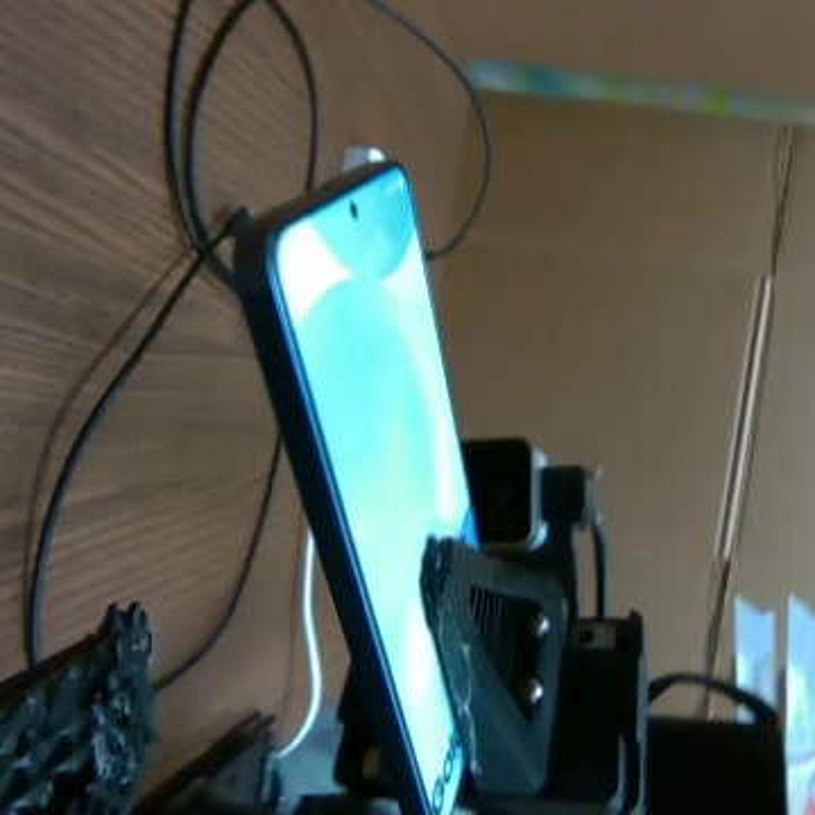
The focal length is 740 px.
[INFO] TCP approach offset of the phone: 6 centimeters
[INFO] required lateral move for the phone: Left
[INFO] Image vertical correction to aim the jaws at the phone: Up
